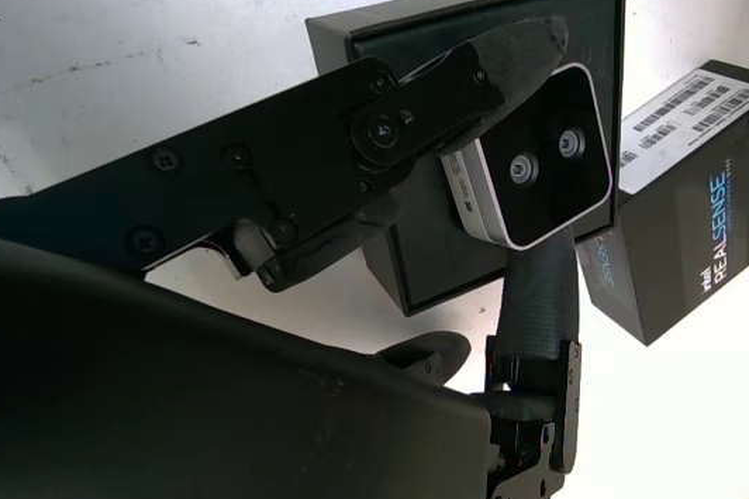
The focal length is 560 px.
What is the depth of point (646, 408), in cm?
37.7
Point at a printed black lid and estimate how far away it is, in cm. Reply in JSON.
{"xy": [694, 198], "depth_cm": 22.3}
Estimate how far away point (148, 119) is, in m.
0.152
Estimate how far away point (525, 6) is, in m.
0.147
